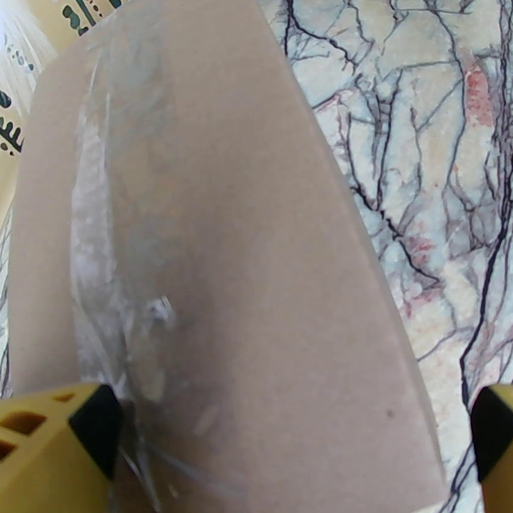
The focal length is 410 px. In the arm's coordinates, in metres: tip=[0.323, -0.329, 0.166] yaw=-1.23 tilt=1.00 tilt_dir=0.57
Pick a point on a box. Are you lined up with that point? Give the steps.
Box: at (234, 277)
Where the gripper would land, going straight down: (275, 400)
Offset right in the image ≈ -0.005 m
Offset up in the image ≈ 0.028 m
Image right, in the arm's axes = (cos(yaw), sin(yaw)) = (cos(-1.23), sin(-1.23)) = (0.334, -0.942)
Image up, in the arm's axes = (-sin(yaw), cos(yaw)) = (0.942, 0.334)
Move = offset right × image right + offset up × image up = -0.005 × (0.334, -0.942) + 0.028 × (0.942, 0.334) = (0.025, 0.014) m
Goal = tip + move = (0.323, -0.329) + (0.025, 0.014) = (0.348, -0.315) m
Distance to move = √(0.025² + 0.014²) = 0.029 m
Lined up (within 0.02 m)? 0.029 ≥ 0.02, so no
